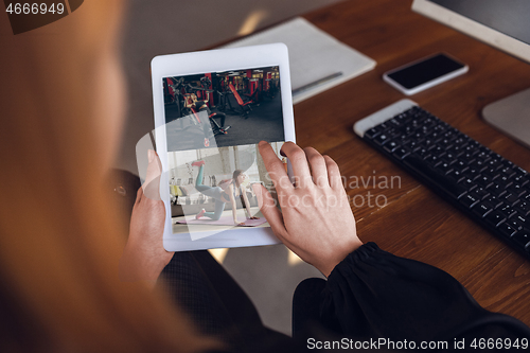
Relative to the camera, the white tablet sits at a depth of 42.9cm.
How much farther the notebook at (312, 56) is than the spot at (443, 239) from the camera: 19.5cm.
Going straight from the white smartphone at (424, 73) to the white tablet at (219, 141) covers 31.7cm.
In the depth comparison of the spot at (161, 64) and the white smartphone, the closer one is the spot at (161, 64).
Of the spot at (437, 63) and the spot at (364, 252), the camera is farther from the spot at (437, 63).
Looking through the camera, the pen is about 55.1cm away.
